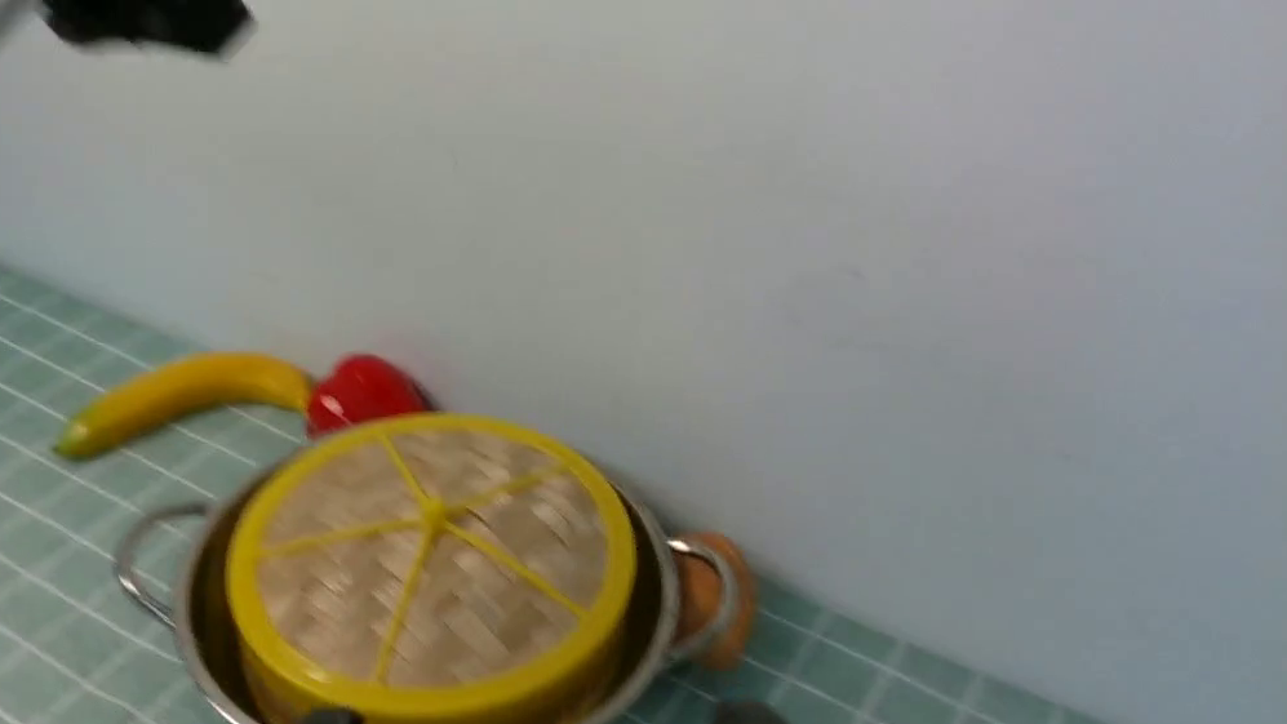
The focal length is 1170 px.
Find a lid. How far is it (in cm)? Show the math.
Pixel: (433, 569)
Endpoints: (227, 566), (634, 566)
Size in the image = 634 - 227 = 407 px
True size ≈ 20.9 cm
Distance = focal length × true size / size in the image = 1170 × 20.9 / 407 = 60.1 cm
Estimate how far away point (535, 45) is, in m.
0.598
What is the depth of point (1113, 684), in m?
0.656
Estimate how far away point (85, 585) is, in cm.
71.7
